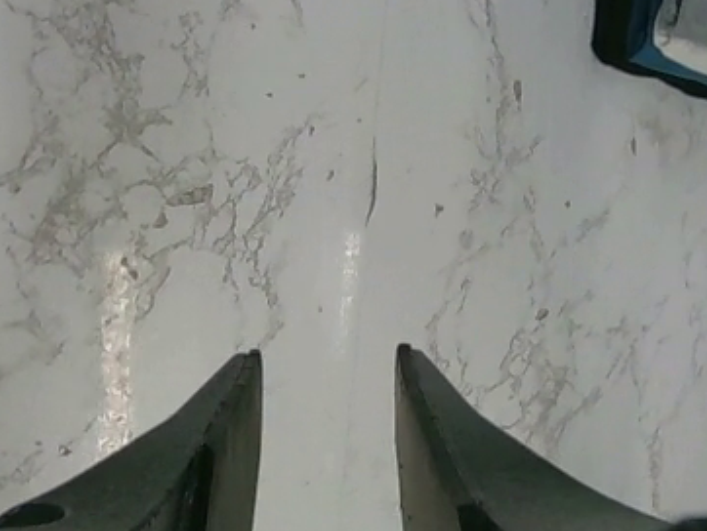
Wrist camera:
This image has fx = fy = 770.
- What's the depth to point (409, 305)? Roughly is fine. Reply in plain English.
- The distance from the camera to point (409, 305) is 0.50 meters.
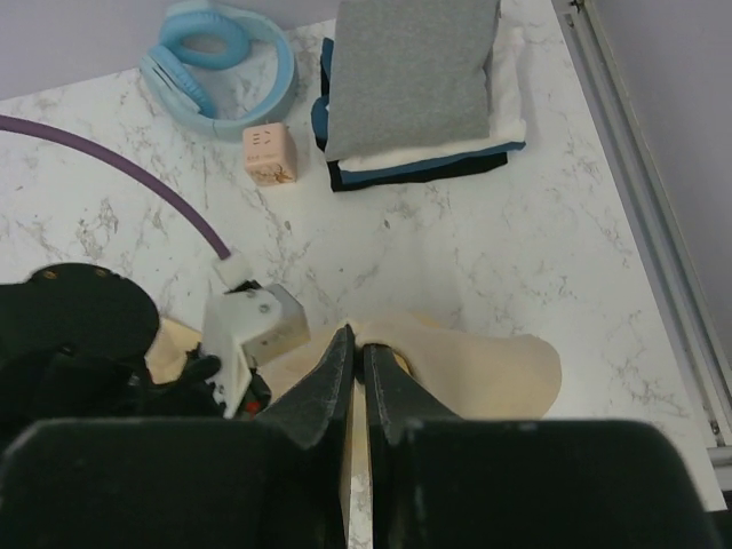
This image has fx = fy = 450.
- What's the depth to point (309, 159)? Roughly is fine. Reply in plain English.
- The distance from the camera to point (309, 159) is 0.60 meters.
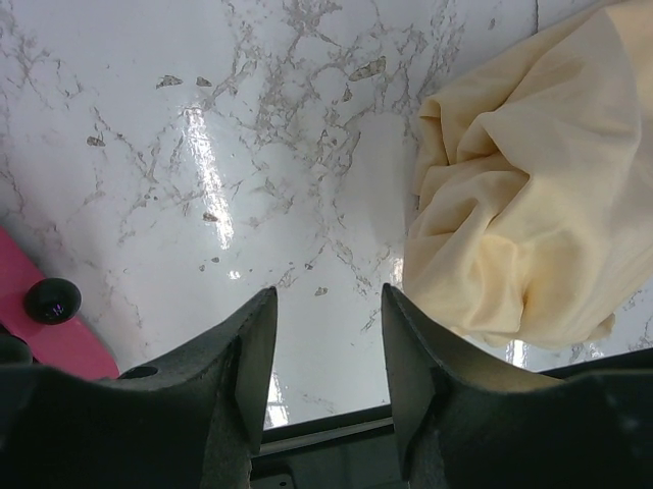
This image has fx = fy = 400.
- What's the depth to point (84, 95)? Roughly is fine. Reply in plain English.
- The distance from the camera to point (84, 95) is 0.24 meters.
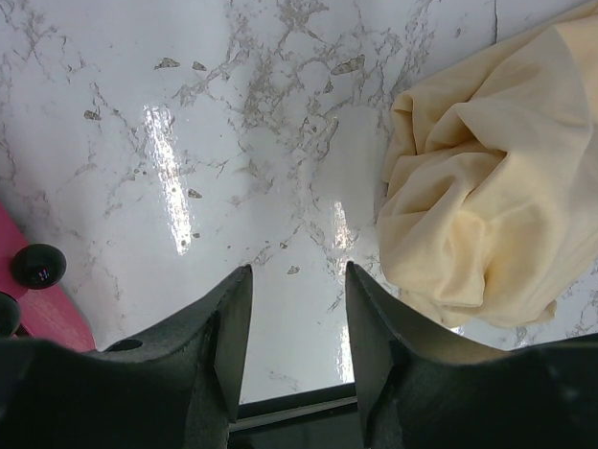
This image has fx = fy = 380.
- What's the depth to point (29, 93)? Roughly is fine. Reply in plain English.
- The distance from the camera to point (29, 93) is 0.24 meters.
